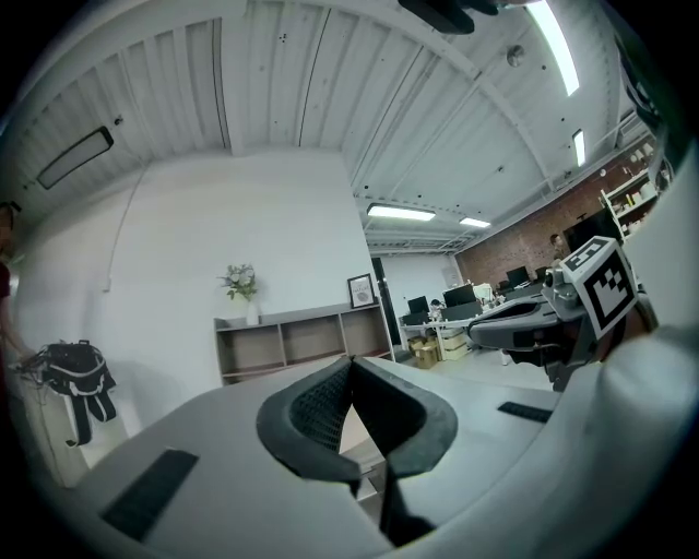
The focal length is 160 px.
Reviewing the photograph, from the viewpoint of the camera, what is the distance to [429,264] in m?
3.063

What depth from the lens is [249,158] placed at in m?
0.753

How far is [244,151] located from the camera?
0.739 metres

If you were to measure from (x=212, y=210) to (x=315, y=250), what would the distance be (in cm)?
56.3

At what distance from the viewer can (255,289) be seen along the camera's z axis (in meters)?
0.641

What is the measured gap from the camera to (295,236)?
747mm

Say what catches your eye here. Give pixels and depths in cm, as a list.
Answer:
- low shelf [300,340]: 67.4 cm

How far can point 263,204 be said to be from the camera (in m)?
0.727

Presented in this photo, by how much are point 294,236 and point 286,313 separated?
0.359 meters

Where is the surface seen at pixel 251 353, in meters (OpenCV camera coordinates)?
(-0.406, 0.314, 0.595)

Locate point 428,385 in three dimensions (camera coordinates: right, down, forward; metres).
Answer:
(0.038, 0.051, 0.065)

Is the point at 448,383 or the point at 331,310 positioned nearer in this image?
the point at 448,383

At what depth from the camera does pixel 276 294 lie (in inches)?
26.31

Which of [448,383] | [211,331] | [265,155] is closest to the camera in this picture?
[448,383]

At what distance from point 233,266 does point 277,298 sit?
245 millimetres

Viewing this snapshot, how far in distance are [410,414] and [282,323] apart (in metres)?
0.687

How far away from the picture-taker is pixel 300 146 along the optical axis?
91.4 cm

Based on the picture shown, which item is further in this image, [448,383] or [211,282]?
[211,282]
